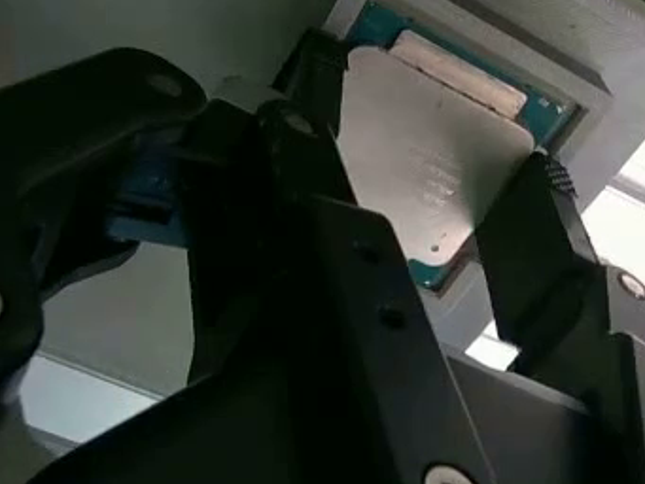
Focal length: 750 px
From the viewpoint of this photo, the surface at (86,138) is 3.6 inches away.
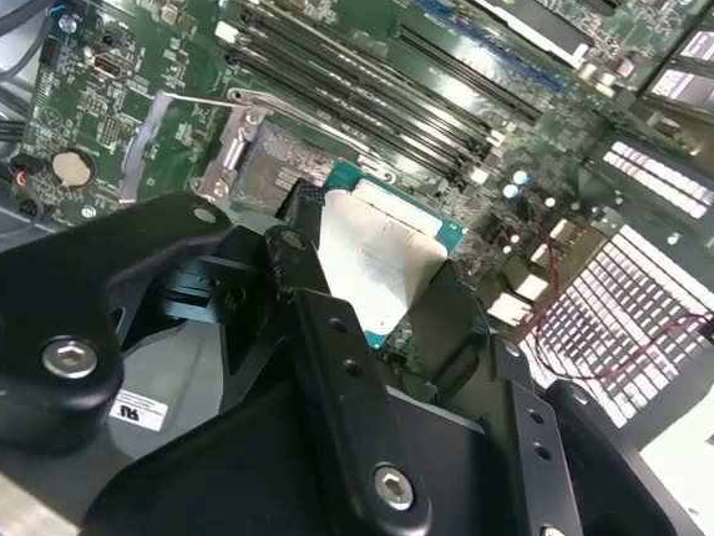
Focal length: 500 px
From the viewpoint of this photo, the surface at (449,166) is 11.2 inches away.
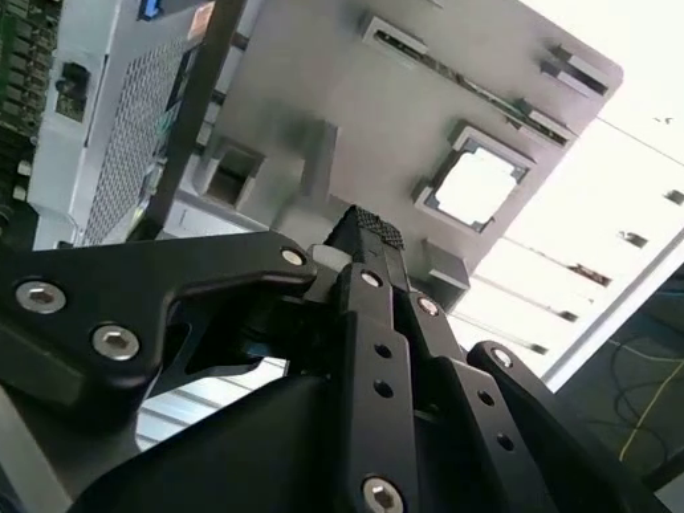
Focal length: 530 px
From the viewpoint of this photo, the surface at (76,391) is 2.6 inches away.
